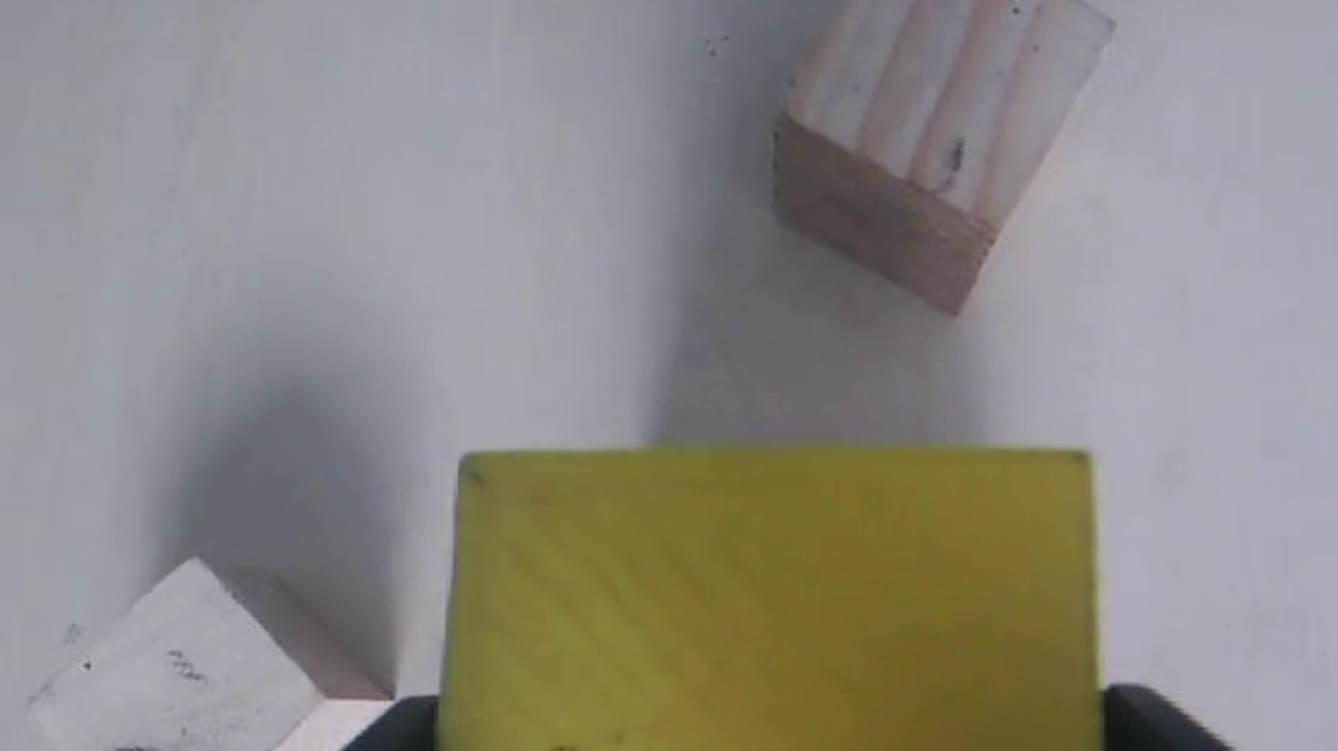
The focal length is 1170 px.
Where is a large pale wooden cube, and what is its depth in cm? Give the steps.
Pixel: (936, 94)
Edges: (819, 48), (1036, 168)
Size in pixels = √((1036 − 819)² + (168 − 48)²) = 248 px
Actual size ≈ 4.9 cm
Distance from the camera = focal length × actual size ÷ size in pixels = 1170 × 4.9 ÷ 248 = 23.1 cm
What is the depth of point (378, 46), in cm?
29.0
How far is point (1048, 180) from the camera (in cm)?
27.6
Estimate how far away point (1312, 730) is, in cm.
24.8
